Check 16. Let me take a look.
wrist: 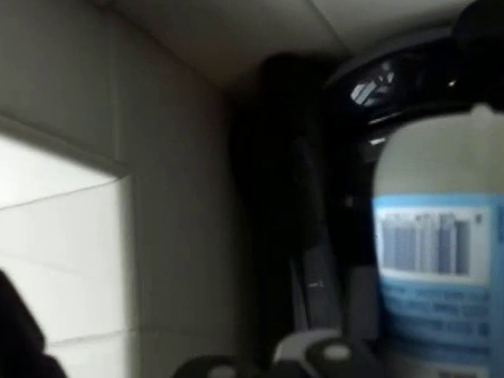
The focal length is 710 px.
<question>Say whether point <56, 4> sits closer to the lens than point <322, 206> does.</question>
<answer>yes</answer>
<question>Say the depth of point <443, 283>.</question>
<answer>4.9 in</answer>
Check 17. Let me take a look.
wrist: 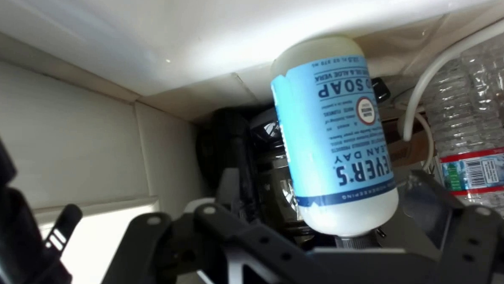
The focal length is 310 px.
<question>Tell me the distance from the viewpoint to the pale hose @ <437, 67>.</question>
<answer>11.0 in</answer>
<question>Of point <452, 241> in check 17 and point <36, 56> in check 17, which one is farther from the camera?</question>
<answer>point <36, 56> in check 17</answer>
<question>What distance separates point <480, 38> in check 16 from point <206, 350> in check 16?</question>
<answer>8.3 in</answer>
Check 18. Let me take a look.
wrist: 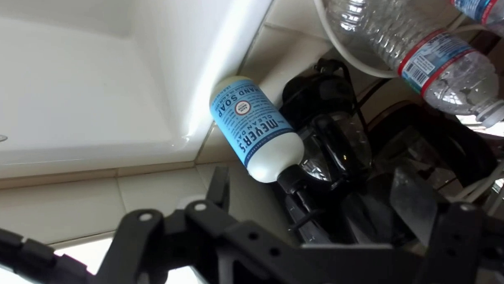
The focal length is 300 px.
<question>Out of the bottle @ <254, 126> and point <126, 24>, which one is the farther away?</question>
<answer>point <126, 24></answer>
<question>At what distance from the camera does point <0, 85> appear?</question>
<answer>14.0 in</answer>
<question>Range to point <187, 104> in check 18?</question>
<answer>14.6 in</answer>
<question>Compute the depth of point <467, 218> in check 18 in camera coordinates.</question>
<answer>4.2 in</answer>
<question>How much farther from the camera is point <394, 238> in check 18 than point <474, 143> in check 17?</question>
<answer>1.8 in</answer>
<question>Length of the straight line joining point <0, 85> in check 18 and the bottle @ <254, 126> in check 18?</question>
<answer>11.9 in</answer>
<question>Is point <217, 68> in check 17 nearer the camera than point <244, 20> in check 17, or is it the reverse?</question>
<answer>point <244, 20> in check 17</answer>
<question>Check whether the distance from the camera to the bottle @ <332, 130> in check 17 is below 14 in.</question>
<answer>yes</answer>
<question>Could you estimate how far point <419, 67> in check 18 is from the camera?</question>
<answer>12.2 in</answer>
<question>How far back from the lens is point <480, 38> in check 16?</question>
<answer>13.9 in</answer>
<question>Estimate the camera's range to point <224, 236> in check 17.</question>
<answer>3.8 in</answer>
